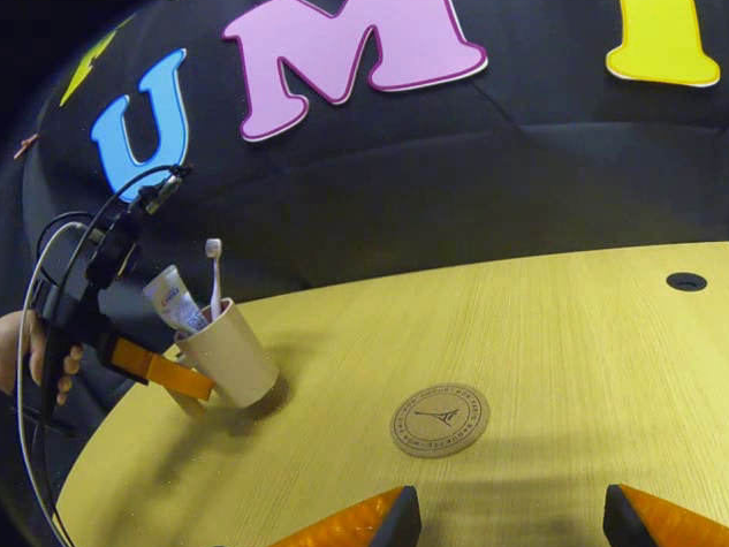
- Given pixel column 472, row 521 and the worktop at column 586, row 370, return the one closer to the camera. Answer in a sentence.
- Comparing pixel column 472, row 521 with the worktop at column 586, row 370, the nearer to the camera is pixel column 472, row 521.
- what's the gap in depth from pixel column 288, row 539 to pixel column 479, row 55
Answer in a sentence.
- Pixel column 479, row 55 is more remote from the camera than pixel column 288, row 539 by 27.9 cm.
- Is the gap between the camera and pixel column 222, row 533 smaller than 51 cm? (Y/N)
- Y
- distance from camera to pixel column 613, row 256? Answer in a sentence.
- The image puts pixel column 613, row 256 at a depth of 45.4 cm.
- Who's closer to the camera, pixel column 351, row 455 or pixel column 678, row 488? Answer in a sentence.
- Out of pixel column 351, row 455 and pixel column 678, row 488, closest to the camera is pixel column 678, row 488.
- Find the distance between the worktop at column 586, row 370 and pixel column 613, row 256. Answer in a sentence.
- In the real scene, the worktop at column 586, row 370 and pixel column 613, row 256 are separated by 27.5 cm, point to point.
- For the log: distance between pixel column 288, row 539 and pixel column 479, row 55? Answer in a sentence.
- Between pixel column 288, row 539 and pixel column 479, row 55, the distance is 52.0 cm.
